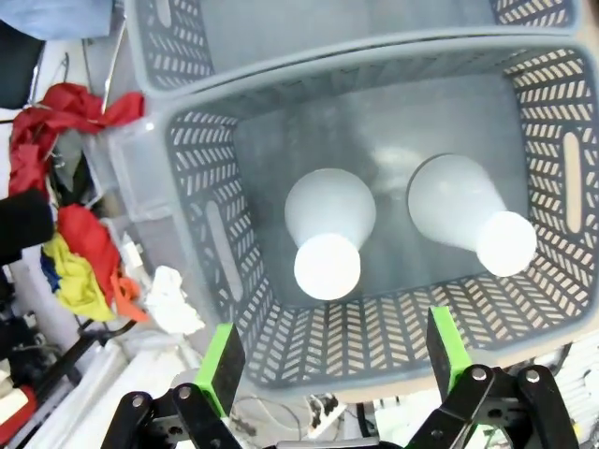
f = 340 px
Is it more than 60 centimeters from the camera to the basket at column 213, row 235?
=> no
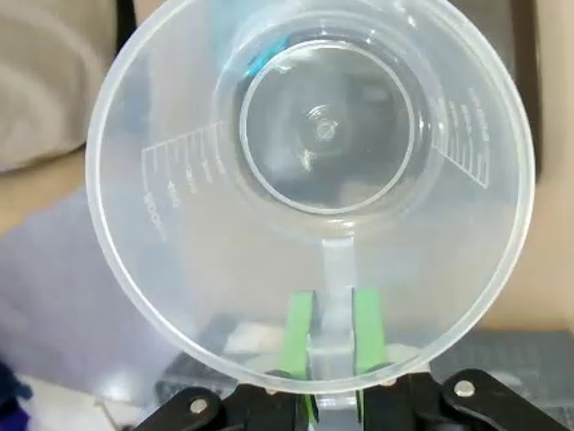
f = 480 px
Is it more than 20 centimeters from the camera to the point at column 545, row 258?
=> yes
